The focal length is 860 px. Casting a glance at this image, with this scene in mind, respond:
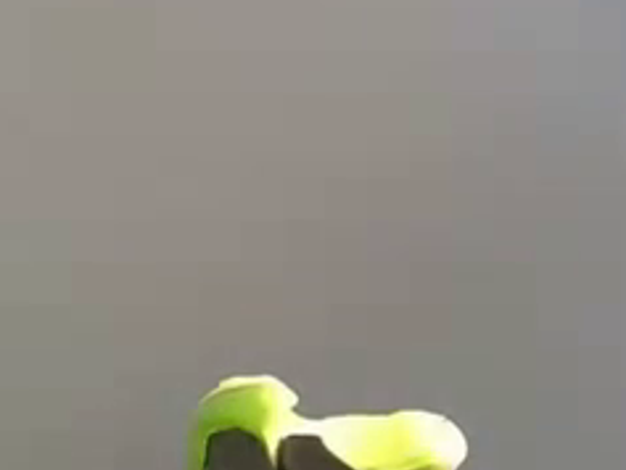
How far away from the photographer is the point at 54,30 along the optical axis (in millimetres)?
180

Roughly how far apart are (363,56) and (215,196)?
0.142 ft

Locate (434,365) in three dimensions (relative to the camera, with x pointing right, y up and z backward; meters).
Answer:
(0.026, -0.029, -0.192)

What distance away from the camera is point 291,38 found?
0.620 feet

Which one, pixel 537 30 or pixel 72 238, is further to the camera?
pixel 537 30

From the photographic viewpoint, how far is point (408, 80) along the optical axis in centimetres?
19.3

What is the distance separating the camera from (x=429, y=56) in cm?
19.4

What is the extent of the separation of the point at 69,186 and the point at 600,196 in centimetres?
11.5

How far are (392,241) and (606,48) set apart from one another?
62 millimetres

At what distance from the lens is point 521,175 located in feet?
0.65

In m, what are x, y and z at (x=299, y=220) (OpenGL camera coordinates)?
(-0.004, 0.003, -0.188)

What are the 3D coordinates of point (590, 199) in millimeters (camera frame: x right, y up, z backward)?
(59, 7, -200)

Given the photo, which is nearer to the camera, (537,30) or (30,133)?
(30,133)

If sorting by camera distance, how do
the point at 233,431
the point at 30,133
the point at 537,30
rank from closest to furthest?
the point at 233,431 → the point at 30,133 → the point at 537,30

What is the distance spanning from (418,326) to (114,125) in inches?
3.09

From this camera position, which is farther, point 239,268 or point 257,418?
point 239,268

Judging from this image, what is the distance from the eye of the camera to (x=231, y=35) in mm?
187

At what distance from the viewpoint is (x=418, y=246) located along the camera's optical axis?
19.2cm

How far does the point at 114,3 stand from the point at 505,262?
101 mm

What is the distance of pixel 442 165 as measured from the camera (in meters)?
0.19

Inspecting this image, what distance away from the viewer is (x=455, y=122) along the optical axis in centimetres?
19.5

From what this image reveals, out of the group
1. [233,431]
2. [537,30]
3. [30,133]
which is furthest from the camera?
[537,30]

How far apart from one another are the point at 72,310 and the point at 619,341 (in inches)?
4.70
